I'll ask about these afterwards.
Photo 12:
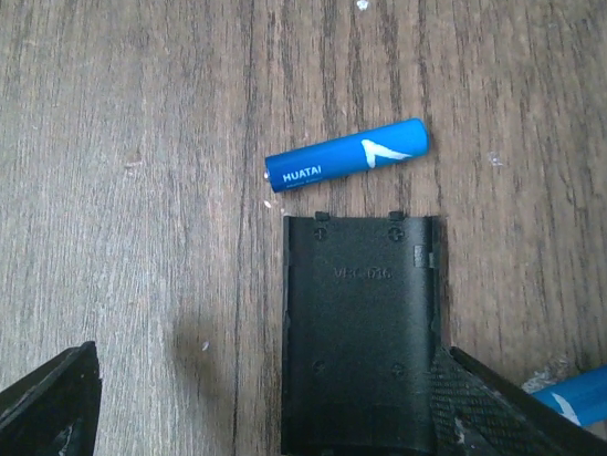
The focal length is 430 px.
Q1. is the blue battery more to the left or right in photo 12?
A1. right

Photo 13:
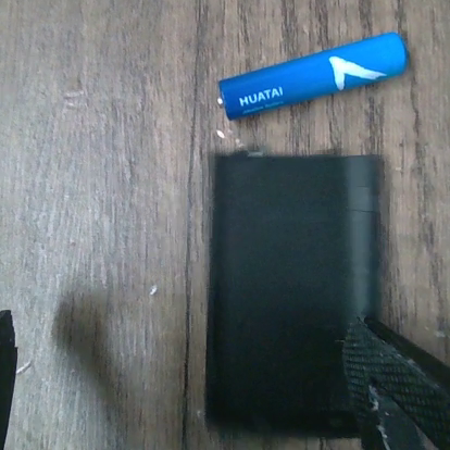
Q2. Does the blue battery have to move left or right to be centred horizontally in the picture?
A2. left

